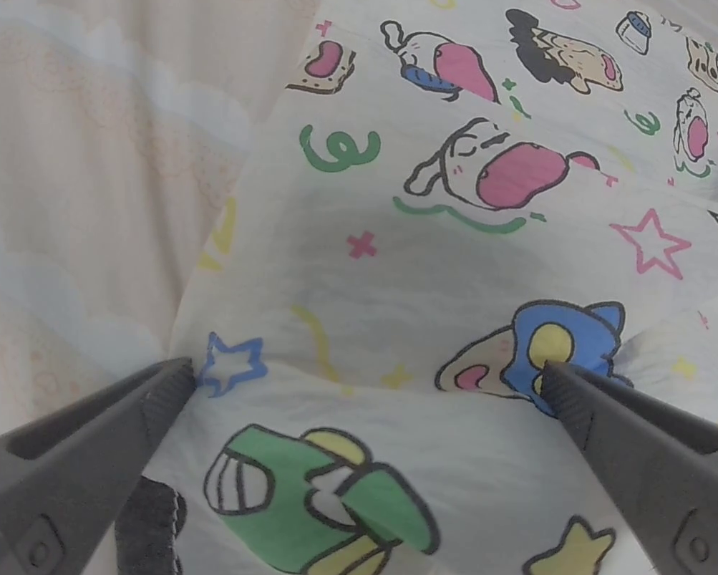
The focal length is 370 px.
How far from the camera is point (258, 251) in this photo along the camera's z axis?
0.314 feet

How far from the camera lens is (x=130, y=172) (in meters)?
0.094

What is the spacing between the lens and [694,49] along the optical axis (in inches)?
6.15

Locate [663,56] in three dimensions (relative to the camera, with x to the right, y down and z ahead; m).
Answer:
(0.182, -0.122, 0.149)

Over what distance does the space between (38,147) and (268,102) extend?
0.077m

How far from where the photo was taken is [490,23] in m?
0.123

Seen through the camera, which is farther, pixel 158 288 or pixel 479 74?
pixel 479 74

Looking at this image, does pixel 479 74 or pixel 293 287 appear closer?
pixel 293 287

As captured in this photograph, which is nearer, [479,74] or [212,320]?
[212,320]

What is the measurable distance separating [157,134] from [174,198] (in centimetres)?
2.3

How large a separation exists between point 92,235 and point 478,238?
0.107 metres

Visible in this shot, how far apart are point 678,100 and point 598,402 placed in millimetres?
183

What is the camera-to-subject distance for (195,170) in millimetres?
98

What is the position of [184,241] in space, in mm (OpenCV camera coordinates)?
(-47, -11, 94)

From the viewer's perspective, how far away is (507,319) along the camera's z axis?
0.316ft

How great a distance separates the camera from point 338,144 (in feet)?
0.337

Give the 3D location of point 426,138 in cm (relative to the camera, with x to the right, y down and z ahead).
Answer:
(2.1, -4.5, 10.6)

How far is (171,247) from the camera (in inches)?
3.68

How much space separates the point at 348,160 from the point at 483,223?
0.043m

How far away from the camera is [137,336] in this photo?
8.9 centimetres
